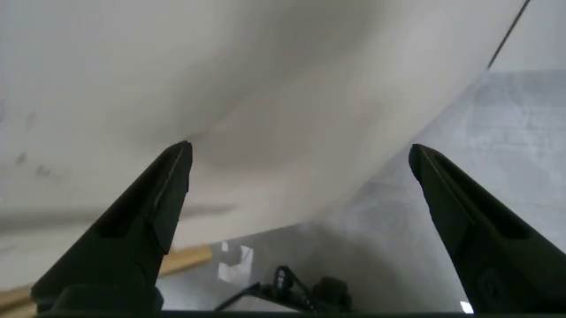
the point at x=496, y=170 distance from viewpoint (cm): 59.4
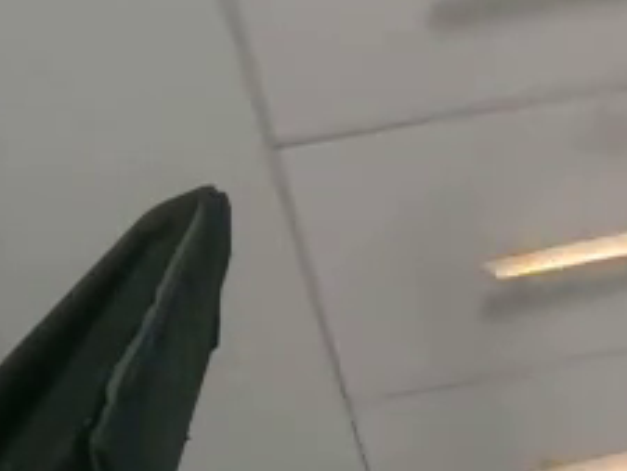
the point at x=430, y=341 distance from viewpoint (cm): 74.7
